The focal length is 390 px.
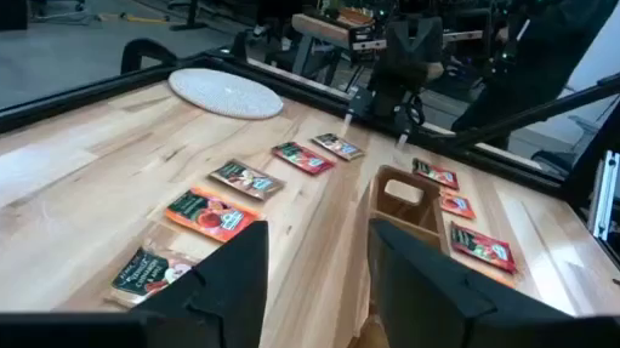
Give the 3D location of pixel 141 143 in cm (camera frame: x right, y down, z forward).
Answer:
(-19.8, -3.6, 44.8)

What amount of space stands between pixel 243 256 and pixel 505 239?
1.704 ft

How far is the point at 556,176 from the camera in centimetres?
77.7

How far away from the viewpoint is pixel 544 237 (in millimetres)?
563

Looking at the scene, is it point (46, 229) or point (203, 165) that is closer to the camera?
point (46, 229)

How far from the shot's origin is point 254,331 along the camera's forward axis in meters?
0.09

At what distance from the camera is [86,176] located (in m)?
0.36

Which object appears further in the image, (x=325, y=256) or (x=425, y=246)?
(x=325, y=256)

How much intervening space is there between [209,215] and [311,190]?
0.477 ft

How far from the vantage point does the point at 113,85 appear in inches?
21.06

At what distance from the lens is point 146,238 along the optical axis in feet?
1.05

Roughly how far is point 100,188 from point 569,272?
54.2 cm

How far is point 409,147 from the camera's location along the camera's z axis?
0.72 meters

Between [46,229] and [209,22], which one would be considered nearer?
[46,229]

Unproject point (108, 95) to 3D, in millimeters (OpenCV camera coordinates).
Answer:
(-279, -109, 524)

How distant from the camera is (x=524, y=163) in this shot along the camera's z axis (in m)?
0.80

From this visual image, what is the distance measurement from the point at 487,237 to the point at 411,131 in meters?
0.28

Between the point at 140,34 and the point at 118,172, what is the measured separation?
377.5cm

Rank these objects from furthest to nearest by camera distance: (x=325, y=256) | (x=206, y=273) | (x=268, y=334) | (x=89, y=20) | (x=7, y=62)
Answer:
1. (x=89, y=20)
2. (x=7, y=62)
3. (x=325, y=256)
4. (x=268, y=334)
5. (x=206, y=273)

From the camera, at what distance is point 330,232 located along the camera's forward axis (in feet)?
1.36

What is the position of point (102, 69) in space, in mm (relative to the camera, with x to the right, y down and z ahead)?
(-1464, -736, 2663)

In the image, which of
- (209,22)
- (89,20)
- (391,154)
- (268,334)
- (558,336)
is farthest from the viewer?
(209,22)

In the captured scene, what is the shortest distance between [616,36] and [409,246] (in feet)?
13.65
